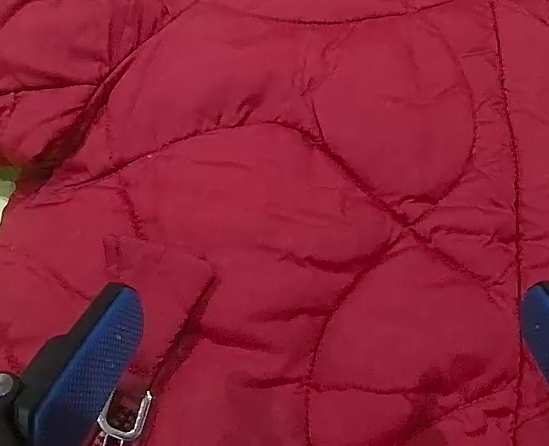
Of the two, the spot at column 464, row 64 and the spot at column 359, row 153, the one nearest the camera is the spot at column 359, row 153.
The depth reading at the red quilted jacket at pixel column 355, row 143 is 187 mm.
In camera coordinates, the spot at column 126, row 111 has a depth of 190 mm.
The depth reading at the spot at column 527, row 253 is 179 mm.
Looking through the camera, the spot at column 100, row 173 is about 185 mm away.
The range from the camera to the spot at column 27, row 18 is 178 mm.
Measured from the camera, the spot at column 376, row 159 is 186 mm away.
